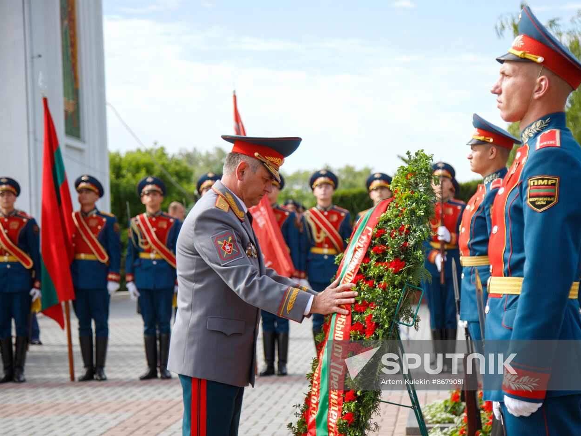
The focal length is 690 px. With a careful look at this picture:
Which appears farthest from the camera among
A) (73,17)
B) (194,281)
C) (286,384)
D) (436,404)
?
(73,17)

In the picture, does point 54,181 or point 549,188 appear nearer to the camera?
point 549,188

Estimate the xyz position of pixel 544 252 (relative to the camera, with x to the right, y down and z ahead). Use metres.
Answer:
(0.88, 0.12, 2.37)

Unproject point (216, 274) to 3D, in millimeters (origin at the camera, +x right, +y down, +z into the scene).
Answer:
(-363, 276, 3357)

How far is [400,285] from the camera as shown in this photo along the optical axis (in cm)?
339

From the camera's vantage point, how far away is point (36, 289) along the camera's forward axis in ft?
28.5

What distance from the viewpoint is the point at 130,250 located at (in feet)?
28.8

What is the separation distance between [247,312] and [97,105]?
71.7 feet

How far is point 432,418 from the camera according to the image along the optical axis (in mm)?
5740

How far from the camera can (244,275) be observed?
10.6 feet

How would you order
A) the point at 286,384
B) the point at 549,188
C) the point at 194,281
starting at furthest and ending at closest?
1. the point at 286,384
2. the point at 194,281
3. the point at 549,188

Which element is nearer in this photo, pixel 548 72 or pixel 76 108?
pixel 548 72

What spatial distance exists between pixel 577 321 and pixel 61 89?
65.7ft

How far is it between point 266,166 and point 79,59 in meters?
21.0

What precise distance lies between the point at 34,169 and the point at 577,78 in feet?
54.9

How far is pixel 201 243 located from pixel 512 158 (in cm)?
1798

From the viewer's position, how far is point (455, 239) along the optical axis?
337 inches

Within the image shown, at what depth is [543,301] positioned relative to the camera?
235 cm

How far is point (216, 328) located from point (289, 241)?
18.5ft

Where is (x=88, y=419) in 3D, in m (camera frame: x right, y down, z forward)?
(-1.89, 1.89, 6.48)

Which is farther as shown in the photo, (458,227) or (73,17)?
(73,17)

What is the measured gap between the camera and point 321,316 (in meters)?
8.63

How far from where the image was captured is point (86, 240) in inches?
343
